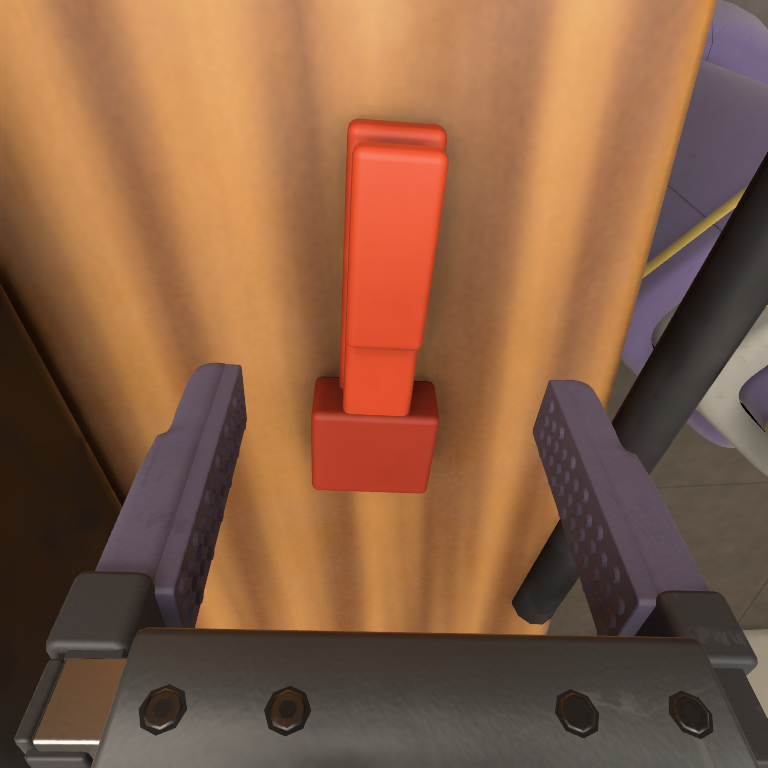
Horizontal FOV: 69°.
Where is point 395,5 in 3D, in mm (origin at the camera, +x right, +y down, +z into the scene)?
(3, -103, 152)

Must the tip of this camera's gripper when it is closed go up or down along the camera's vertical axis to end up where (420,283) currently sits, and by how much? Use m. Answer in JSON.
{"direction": "up", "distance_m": 0.034}

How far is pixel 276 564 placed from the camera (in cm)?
31.8

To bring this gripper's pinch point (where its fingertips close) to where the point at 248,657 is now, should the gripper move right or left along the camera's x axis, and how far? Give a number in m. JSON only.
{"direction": "left", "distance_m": 0.018}

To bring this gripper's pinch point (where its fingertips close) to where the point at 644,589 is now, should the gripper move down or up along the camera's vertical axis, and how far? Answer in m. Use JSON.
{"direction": "down", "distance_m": 0.028}

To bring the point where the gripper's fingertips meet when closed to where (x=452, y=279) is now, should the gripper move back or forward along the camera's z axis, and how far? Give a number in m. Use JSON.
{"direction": "forward", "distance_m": 0.075}

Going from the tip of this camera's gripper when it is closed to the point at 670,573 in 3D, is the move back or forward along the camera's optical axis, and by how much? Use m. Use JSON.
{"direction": "back", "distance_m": 0.043}

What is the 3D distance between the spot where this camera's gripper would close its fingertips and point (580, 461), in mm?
43

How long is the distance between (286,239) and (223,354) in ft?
0.190

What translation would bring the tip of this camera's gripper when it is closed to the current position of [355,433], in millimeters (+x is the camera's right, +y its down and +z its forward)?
(-14, 16, 88)

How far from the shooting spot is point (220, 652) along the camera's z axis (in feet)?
0.208

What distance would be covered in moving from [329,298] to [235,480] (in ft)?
0.373

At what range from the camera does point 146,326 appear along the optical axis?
216 millimetres

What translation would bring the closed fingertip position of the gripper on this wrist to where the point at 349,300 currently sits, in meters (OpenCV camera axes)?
(-0.013, -0.030, 0.044)

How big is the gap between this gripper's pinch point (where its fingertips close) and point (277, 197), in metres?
0.093

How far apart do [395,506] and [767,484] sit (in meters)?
1.523

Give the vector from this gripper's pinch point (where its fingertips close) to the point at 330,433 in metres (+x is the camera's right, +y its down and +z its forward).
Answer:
(-0.023, 0.016, 0.088)

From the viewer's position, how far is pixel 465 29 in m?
0.156

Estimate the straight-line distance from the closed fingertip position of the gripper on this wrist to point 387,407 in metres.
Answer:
0.082

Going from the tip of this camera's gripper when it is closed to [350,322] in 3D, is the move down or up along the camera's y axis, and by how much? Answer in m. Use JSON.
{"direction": "up", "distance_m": 0.023}
